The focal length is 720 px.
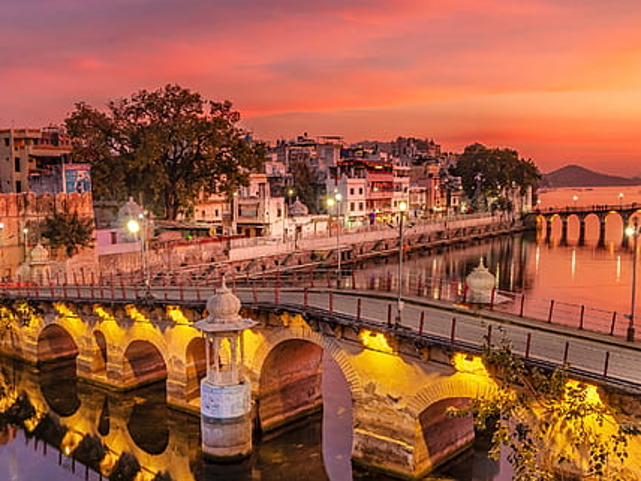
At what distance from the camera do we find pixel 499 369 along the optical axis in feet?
58.2

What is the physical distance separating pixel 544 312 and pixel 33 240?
36.0 m

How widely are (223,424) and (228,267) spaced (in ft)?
106

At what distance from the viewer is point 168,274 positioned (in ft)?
145

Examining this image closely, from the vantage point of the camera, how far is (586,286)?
197ft

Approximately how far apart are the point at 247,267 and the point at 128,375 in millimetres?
23978

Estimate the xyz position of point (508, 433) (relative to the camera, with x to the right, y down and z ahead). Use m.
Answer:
(4.42, 4.55, 16.57)

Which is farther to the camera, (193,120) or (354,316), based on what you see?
(193,120)

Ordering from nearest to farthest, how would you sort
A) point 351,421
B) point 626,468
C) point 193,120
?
point 626,468
point 351,421
point 193,120

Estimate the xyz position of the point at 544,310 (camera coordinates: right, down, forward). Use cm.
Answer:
(1599, 502, 5051)

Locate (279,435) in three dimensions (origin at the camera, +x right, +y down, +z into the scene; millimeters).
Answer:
(-1465, 7004, 25887)

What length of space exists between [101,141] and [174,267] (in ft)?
42.3

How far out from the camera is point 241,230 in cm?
6447

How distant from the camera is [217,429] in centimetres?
2292

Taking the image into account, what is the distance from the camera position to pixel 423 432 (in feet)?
69.4

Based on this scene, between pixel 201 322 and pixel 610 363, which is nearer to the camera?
pixel 610 363

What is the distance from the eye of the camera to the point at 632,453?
15.4 m

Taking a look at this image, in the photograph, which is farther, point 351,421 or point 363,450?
point 351,421

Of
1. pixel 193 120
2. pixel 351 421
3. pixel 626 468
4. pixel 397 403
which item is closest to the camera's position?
pixel 626 468

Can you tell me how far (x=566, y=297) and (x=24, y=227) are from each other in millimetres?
40172

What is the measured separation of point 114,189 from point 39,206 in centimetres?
754

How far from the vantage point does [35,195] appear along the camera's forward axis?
52022 millimetres

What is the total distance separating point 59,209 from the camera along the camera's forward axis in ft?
169
